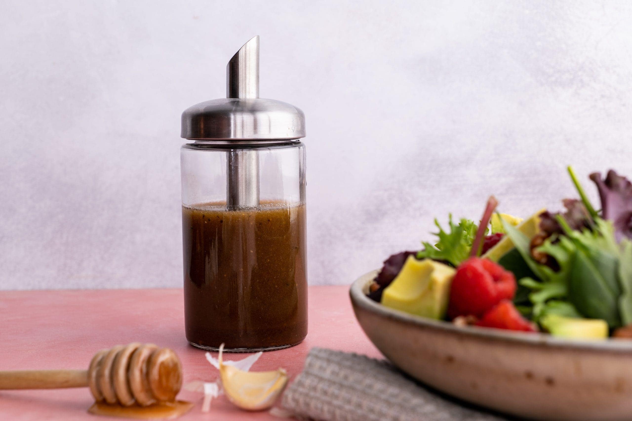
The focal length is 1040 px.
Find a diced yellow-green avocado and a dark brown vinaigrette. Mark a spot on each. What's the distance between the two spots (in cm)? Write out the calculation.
Diced yellow-green avocado: pixel (420, 288), depth ≈ 44.9 cm
Dark brown vinaigrette: pixel (245, 276), depth ≈ 55.9 cm
Difference across the image ≈ 8.3 cm
Depth difference = 55.9 - 44.9 = 11.0 cm
Total distance = √(difference across the image² + depth difference²) = √(8.3² + 11.0²) = 13.8 cm
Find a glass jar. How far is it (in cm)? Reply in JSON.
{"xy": [244, 215], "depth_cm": 55.6}
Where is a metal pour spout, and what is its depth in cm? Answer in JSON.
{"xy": [243, 156], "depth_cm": 56.2}
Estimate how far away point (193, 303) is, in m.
0.571
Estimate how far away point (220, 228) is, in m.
0.557
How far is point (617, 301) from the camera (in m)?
0.423
